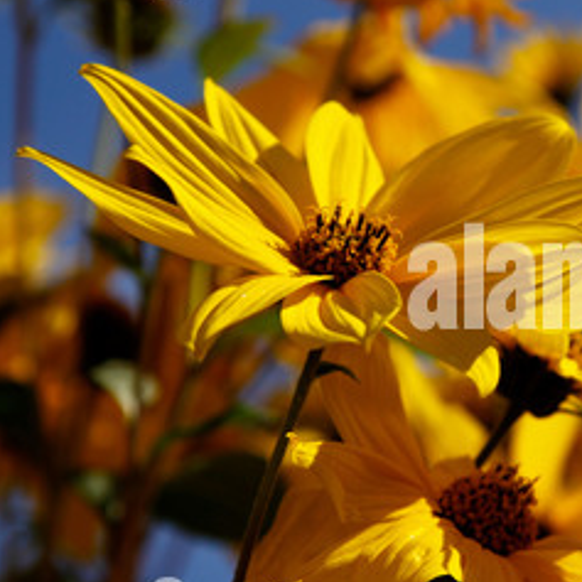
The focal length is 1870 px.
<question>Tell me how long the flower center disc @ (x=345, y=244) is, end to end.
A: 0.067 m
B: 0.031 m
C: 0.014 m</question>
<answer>C</answer>
